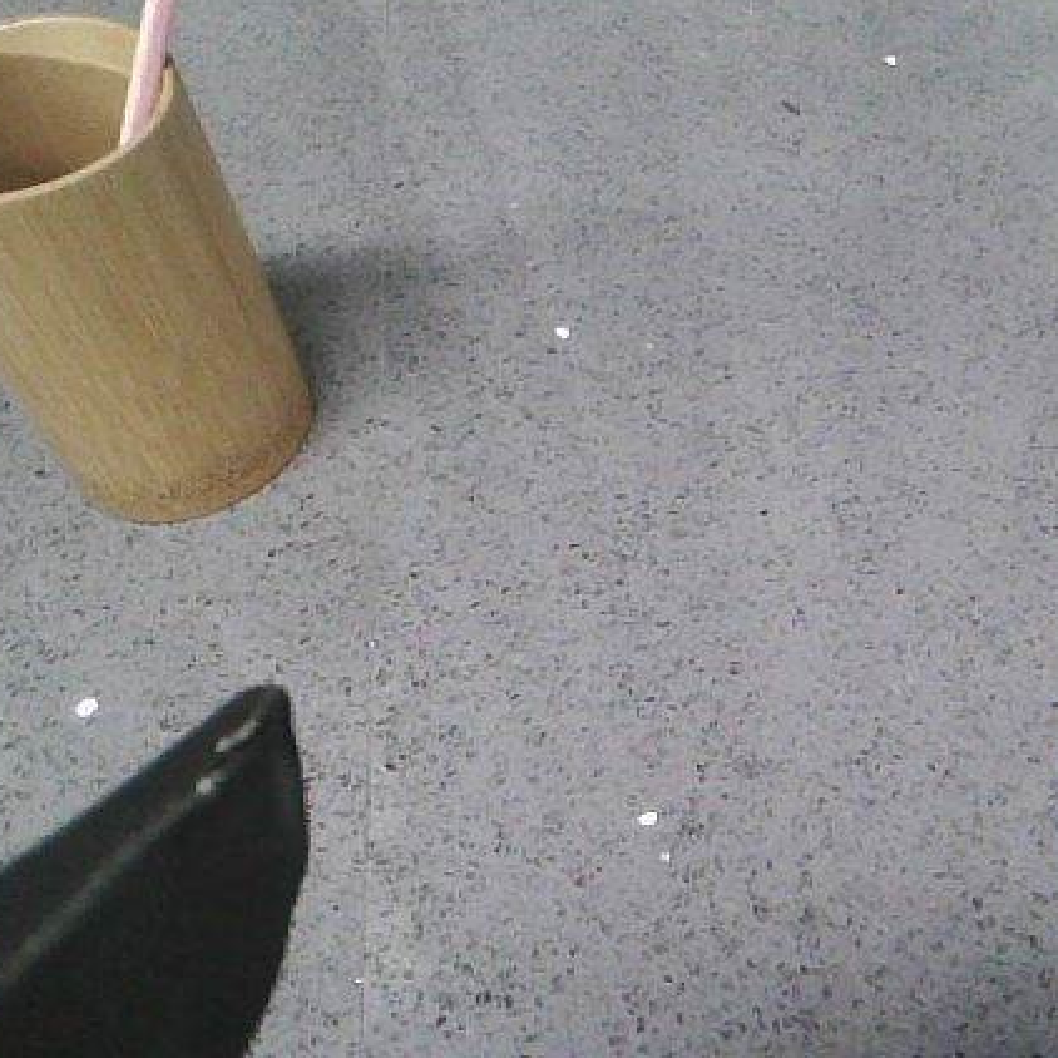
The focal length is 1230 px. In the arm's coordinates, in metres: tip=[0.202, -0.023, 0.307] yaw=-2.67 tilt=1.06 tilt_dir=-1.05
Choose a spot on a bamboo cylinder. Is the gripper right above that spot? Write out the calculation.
Bamboo cylinder: pixel (96, 267)
Spot straight below the gripper: below the image
Gap right in the image ≈ -0.154 m
Gap up in the image ≈ 0.177 m
Image right, in the arm's axes = (cos(yaw), sin(yaw)) = (cos(-2.67), sin(-2.67)) = (-0.891, -0.454)
Image up, in the arm's axes = (-sin(yaw), cos(yaw)) = (0.454, -0.891)
Move = gap right · image right + gap up · image up = -0.154 · (-0.891, -0.454) + 0.177 · (0.454, -0.891) = (0.218, -0.088) m
Target = tip + move = (0.202, -0.023) + (0.218, -0.088) = (0.420, -0.111) m
Length of the move = √(0.218² + (-0.088)²) = 0.235 m
Lined up (within 0.02 m)? 0.235 ≥ 0.02, so no
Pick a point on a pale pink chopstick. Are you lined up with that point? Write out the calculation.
Pale pink chopstick: pixel (141, 78)
Spot straight below the gripper: below the image
Gap right in the image ≈ -0.145 m
Gap up in the image ≈ 0.220 m
Image right, in the arm's axes = (cos(yaw), sin(yaw)) = (cos(-2.67), sin(-2.67)) = (-0.891, -0.454)
Image up, in the arm's axes = (-sin(yaw), cos(yaw)) = (0.454, -0.891)
Move = gap right · image right + gap up · image up = -0.145 · (-0.891, -0.454) + 0.220 · (0.454, -0.891) = (0.229, -0.130) m
Target = tip + move = (0.202, -0.023) + (0.229, -0.130) = (0.431, -0.153) m
Length of the move = √(0.229² + (-0.130)²) = 0.263 m
Lined up (within 0.02 m)? 0.263 ≥ 0.02, so no
